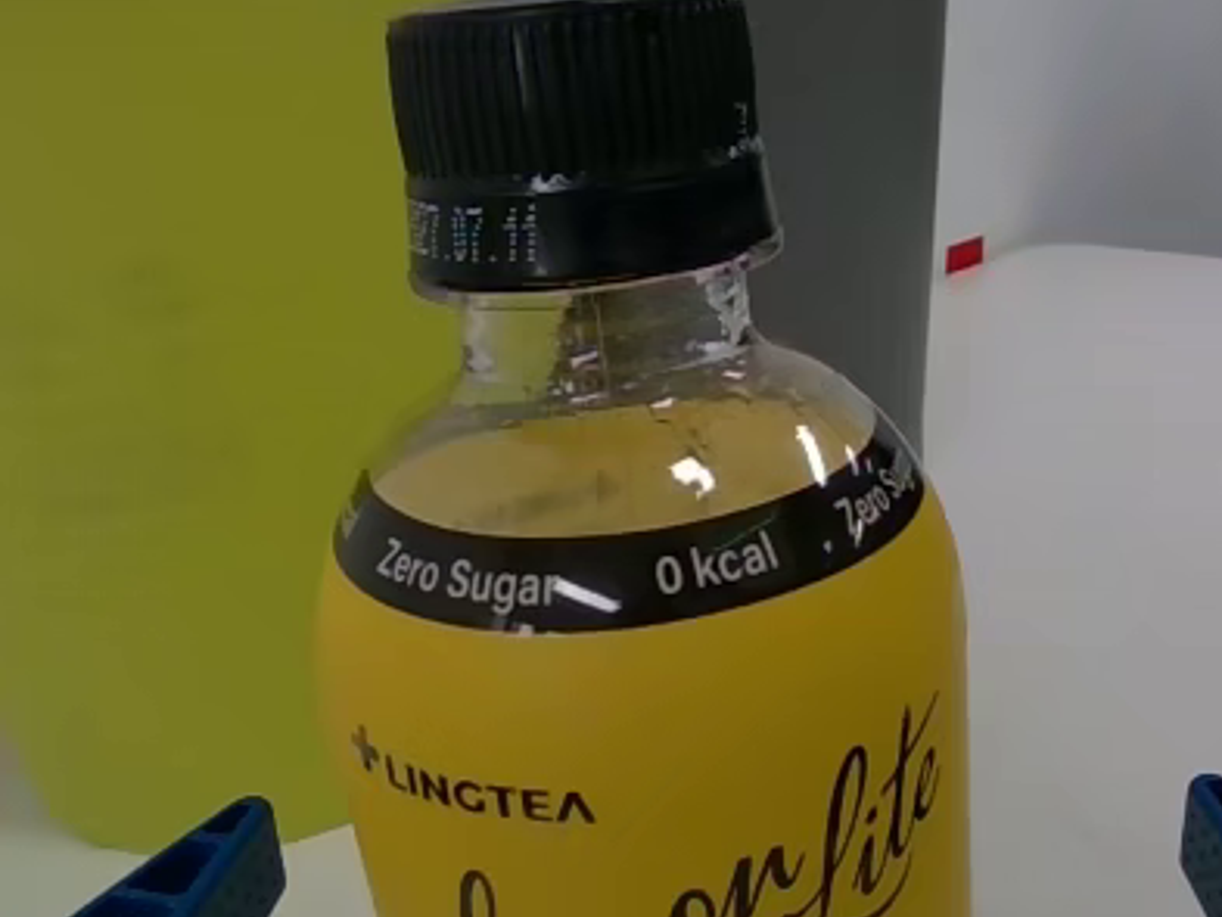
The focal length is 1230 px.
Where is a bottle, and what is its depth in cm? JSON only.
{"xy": [660, 812], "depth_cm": 9.4}
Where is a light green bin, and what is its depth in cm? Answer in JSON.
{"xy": [191, 315], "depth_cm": 27.0}
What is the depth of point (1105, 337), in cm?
65.6
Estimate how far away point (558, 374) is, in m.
0.10
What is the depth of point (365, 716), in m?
0.10
